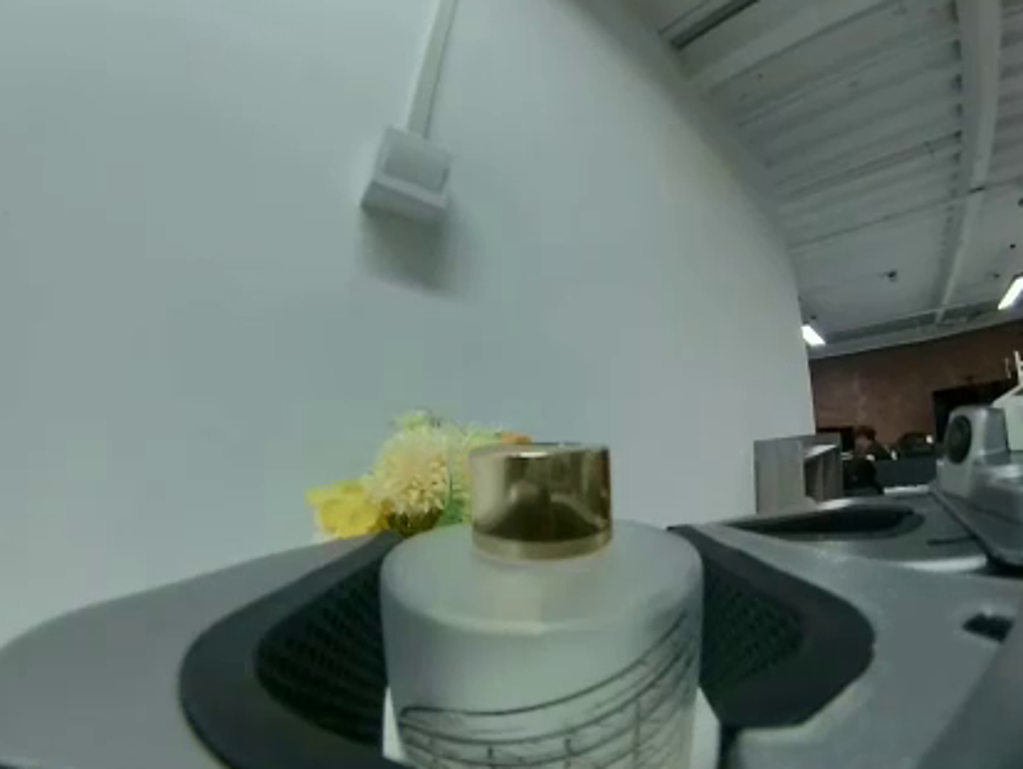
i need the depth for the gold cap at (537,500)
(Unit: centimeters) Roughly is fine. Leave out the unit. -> 9
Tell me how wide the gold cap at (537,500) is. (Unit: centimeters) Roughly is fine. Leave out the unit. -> 4
